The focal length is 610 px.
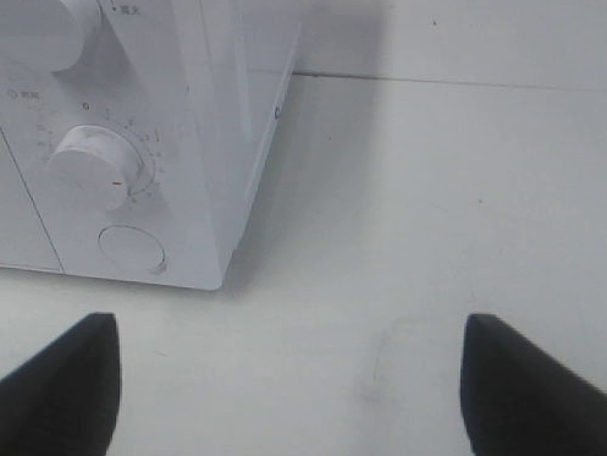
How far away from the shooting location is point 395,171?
0.435 metres

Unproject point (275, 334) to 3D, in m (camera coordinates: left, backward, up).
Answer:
(0.015, -0.338, -0.058)

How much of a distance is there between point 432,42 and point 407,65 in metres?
0.048

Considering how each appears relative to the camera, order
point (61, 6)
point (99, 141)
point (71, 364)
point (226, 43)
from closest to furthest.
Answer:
1. point (71, 364)
2. point (61, 6)
3. point (99, 141)
4. point (226, 43)

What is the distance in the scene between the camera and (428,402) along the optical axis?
12.19 inches

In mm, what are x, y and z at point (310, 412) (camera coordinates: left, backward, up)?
(-4, -306, -90)

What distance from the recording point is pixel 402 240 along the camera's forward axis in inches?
15.26

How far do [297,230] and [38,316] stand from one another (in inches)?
6.32

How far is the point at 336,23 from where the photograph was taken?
58.6cm

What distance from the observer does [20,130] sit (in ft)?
0.900

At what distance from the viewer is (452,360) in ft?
1.073

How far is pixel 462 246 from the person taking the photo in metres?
0.384

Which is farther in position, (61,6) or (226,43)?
(226,43)

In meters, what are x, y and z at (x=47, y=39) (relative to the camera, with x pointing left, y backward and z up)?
(0.093, -0.218, 0.068)

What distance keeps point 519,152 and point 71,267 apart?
316 millimetres

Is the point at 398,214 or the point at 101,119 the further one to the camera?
the point at 398,214

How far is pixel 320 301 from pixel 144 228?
11.0cm

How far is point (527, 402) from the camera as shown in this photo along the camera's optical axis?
0.316 ft

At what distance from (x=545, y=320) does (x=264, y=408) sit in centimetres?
16.2

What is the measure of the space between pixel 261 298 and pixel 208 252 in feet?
0.179

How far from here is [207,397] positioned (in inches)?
12.26

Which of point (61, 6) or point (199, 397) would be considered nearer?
point (61, 6)

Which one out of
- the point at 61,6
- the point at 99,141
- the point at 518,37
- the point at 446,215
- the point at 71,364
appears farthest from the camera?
the point at 518,37
